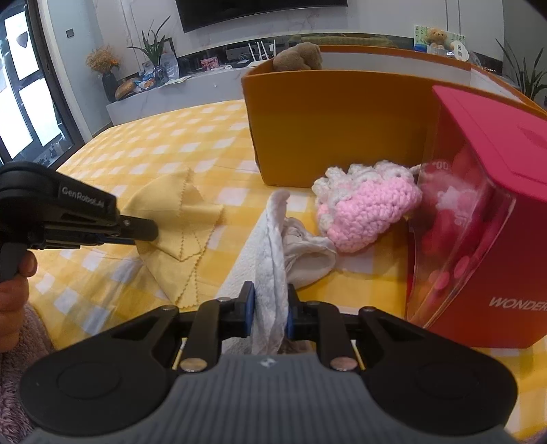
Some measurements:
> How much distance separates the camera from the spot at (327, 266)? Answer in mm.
Estimated at 158mm.
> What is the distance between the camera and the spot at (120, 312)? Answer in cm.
Maybe 17.6cm.
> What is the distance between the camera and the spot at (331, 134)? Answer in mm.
198mm, roughly.
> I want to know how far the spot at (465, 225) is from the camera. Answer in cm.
Its depth is about 7.9cm.
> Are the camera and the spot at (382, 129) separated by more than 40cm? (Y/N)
N
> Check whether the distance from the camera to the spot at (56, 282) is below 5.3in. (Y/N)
N
